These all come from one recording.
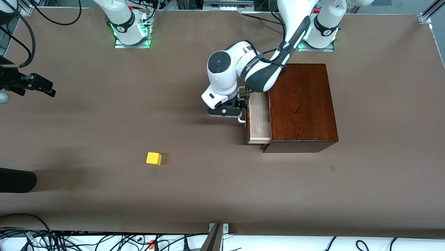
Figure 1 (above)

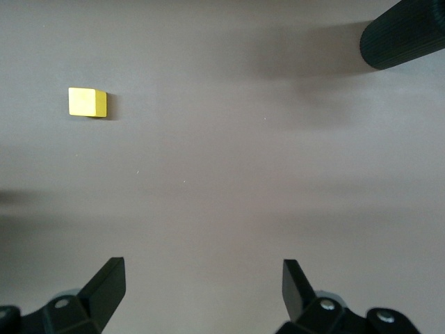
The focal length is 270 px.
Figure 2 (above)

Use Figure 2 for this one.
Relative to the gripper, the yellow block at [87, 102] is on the left.
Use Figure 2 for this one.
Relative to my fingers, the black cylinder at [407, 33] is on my right.
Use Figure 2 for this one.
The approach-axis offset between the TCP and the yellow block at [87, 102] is 34 cm.
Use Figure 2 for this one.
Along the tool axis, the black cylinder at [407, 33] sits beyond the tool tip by 23 cm.
